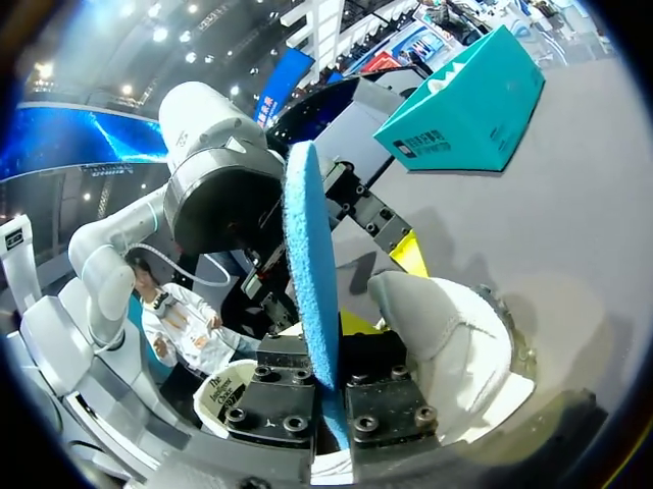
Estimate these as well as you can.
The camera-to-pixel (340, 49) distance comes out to 4.9 m.
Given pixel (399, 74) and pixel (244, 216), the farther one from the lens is pixel (399, 74).
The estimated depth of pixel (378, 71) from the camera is 2.1 m.
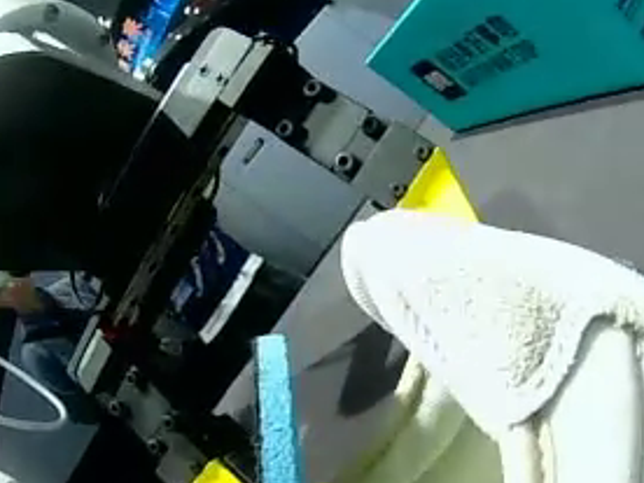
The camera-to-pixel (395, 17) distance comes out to 0.8 m.
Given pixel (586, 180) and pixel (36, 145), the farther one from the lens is pixel (586, 180).
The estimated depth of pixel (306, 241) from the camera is 2.6 m.
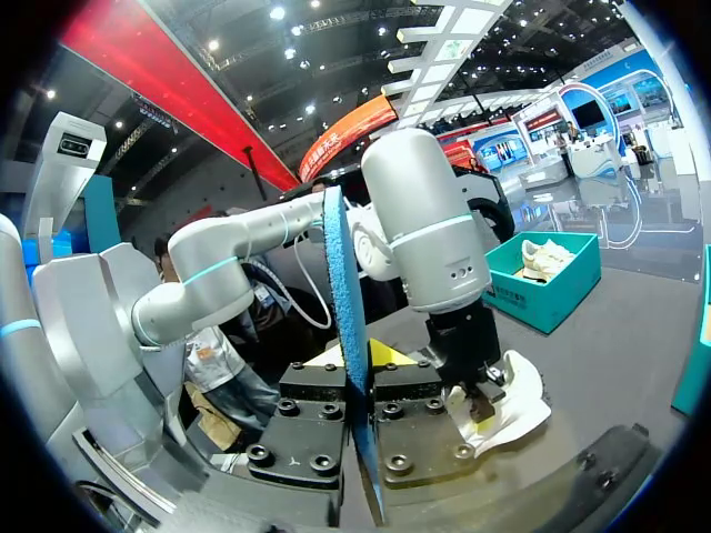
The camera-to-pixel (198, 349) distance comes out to 1.0 m.
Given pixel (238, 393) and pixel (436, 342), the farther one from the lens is pixel (238, 393).
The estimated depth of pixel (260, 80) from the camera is 4.0 m.
